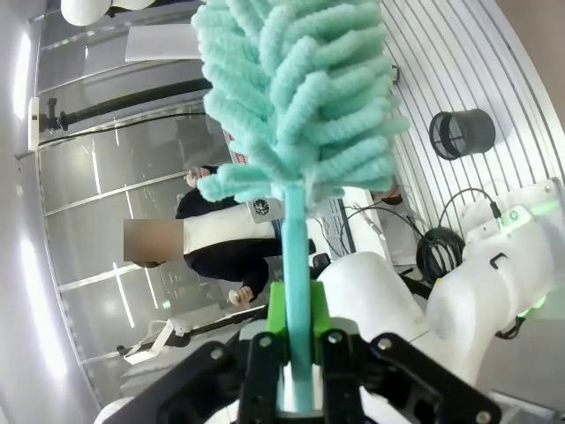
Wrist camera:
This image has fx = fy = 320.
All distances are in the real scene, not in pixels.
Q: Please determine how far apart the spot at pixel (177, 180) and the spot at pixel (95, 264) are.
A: about 0.89 m
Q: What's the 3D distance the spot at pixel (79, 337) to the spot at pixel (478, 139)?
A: about 2.59 m
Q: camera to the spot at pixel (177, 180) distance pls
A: about 2.30 m
